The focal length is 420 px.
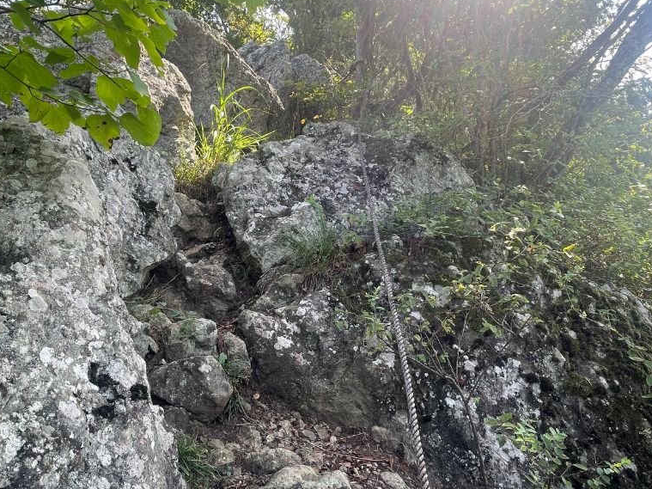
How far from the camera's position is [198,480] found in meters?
2.04

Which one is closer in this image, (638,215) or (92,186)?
(92,186)

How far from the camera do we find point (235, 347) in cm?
274

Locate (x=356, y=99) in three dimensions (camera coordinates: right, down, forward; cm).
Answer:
(44, -206, 603)

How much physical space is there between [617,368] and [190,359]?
9.21 feet

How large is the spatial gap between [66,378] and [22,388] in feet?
0.51

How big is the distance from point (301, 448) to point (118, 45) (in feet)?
7.16

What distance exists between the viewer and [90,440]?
1630 millimetres

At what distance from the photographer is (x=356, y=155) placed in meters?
4.63

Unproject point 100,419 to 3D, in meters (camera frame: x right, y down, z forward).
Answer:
(-0.92, 0.72, 1.70)

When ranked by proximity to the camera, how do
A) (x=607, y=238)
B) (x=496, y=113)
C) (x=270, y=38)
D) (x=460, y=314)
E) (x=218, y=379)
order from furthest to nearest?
(x=270, y=38), (x=496, y=113), (x=607, y=238), (x=460, y=314), (x=218, y=379)

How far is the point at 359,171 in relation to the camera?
4470mm

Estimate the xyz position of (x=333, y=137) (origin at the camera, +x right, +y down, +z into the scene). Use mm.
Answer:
(88, -1229, 4860)

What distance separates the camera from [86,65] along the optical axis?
129 centimetres

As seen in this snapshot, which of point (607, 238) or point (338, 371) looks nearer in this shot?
point (338, 371)

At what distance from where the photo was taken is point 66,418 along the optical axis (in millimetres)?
1621

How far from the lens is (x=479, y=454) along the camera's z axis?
2.35 metres

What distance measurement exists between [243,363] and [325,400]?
0.58m

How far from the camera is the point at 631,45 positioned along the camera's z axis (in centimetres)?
423

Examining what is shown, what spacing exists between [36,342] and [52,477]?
0.54 m

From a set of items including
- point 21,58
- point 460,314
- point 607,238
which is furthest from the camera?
point 607,238

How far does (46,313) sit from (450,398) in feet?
7.39

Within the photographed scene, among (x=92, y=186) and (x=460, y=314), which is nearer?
(x=92, y=186)
